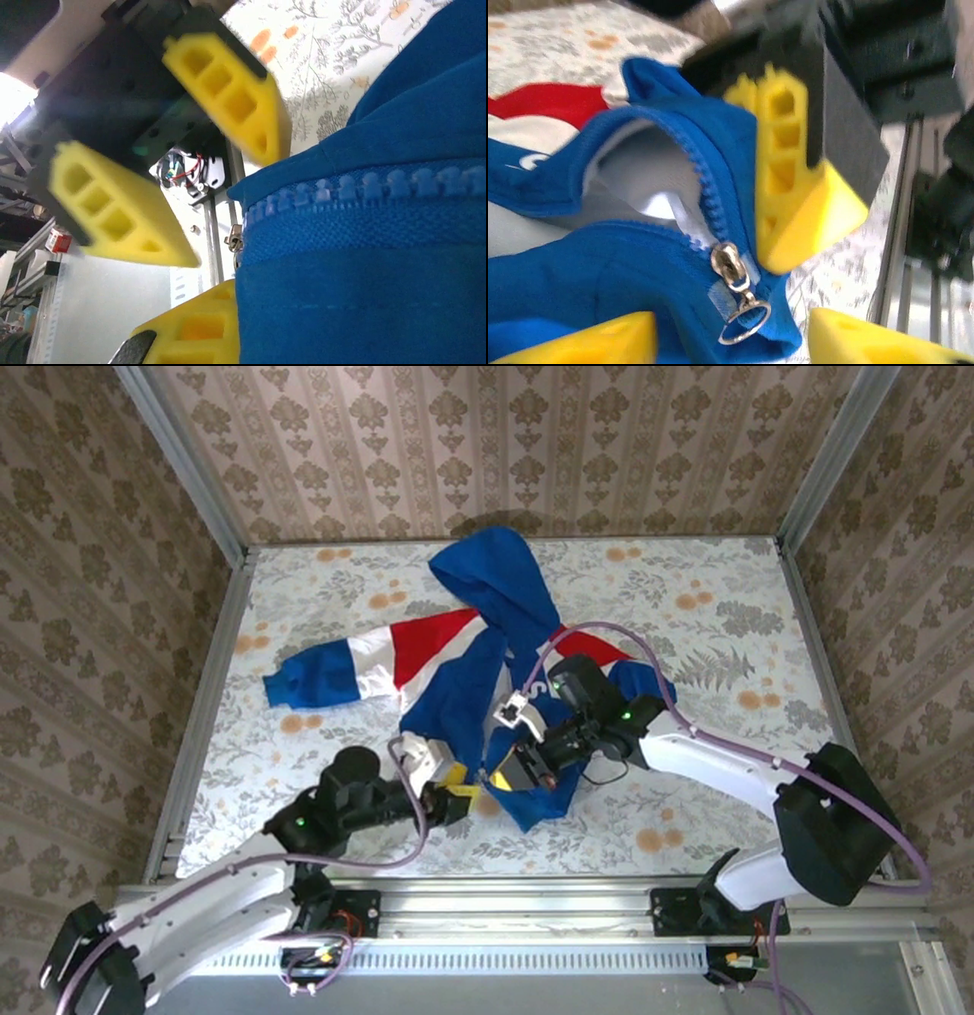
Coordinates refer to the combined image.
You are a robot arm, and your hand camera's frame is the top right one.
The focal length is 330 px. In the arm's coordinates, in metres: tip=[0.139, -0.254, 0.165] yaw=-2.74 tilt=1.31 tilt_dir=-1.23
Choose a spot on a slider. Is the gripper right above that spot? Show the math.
Slider: pixel (729, 264)
Going straight down, the gripper lands at: (732, 326)
Error right in the image: about -0.004 m
Error up in the image: about 0.011 m
Image right, in the arm's axes = (cos(yaw), sin(yaw)) = (cos(-2.74), sin(-2.74)) = (-0.920, -0.391)
Image up, in the arm's axes = (-sin(yaw), cos(yaw)) = (0.391, -0.920)
Move = error right * image right + error up * image up = -0.004 * (-0.920, -0.391) + 0.011 * (0.391, -0.920) = (0.008, -0.009) m
Goal = tip + move = (0.139, -0.254) + (0.008, -0.009) = (0.147, -0.263) m
Distance to move = sqrt(0.008^2 + (-0.009)^2) = 0.012 m
Lined up (within 0.02 m)? 0.012 < 0.02, so yes
